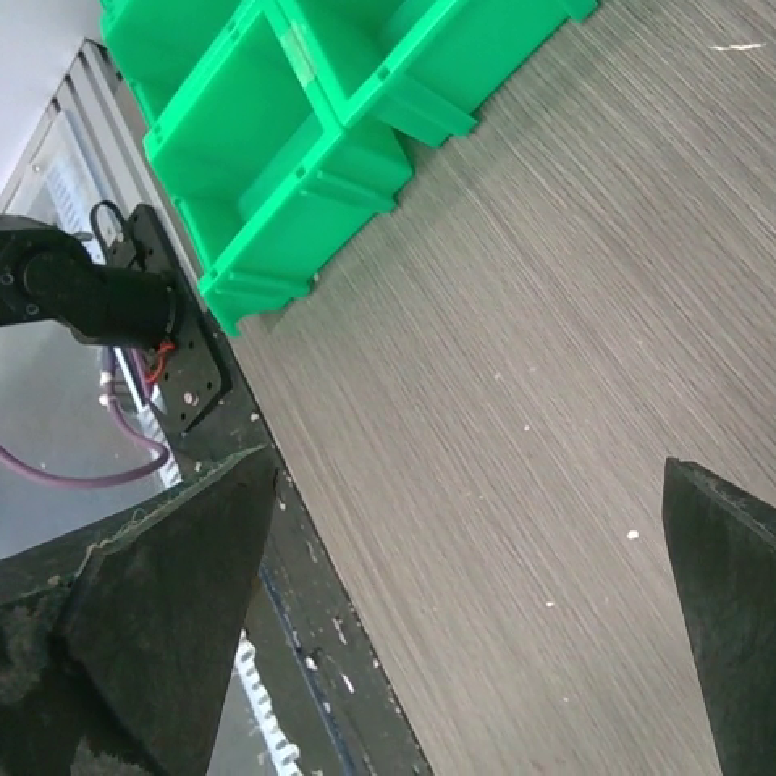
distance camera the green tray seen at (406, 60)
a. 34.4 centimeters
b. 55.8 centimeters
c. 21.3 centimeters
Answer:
a. 34.4 centimeters
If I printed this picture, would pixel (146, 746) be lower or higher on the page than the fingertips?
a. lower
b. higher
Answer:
a. lower
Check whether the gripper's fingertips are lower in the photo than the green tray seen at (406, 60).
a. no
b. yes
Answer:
b. yes
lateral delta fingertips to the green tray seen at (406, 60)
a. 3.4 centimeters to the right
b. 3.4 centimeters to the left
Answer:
b. 3.4 centimeters to the left
